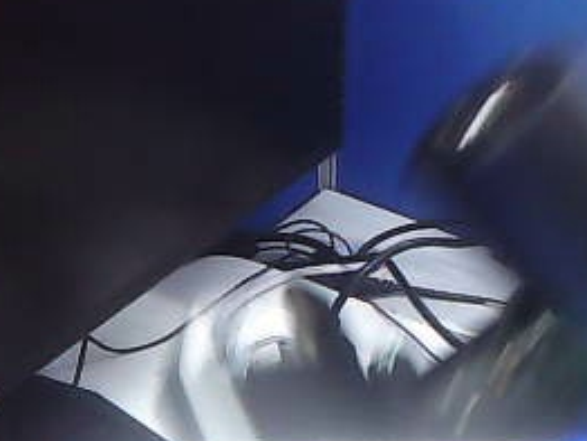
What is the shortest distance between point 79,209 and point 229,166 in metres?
0.113

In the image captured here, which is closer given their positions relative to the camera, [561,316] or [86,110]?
[561,316]

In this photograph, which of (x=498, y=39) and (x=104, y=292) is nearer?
(x=104, y=292)

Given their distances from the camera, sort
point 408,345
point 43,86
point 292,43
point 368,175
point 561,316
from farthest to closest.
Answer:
point 368,175
point 408,345
point 292,43
point 43,86
point 561,316

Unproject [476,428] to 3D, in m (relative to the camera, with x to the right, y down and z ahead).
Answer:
(0.055, 0.063, 0.302)

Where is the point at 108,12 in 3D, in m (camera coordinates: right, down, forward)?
(-0.076, -0.087, 0.454)

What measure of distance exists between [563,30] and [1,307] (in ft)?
1.570

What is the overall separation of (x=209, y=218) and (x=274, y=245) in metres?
0.294

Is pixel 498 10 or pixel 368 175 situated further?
pixel 368 175

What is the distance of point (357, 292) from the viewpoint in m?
0.808

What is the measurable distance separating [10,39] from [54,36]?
0.022m

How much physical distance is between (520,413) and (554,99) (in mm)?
97

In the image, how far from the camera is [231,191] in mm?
590

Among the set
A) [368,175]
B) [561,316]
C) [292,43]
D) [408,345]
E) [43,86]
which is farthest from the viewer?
[368,175]

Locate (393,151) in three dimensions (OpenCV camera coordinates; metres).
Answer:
(0.090, -0.064, 0.932)

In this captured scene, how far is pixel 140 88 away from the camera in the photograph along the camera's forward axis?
0.489 meters

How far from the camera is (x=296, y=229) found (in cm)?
94.8

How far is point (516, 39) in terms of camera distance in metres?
0.793

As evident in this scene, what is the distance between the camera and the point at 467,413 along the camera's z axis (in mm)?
305

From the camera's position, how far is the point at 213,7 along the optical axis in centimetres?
51.1

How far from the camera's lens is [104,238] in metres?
0.508

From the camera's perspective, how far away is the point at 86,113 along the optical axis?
0.466 metres

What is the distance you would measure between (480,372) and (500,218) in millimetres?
58
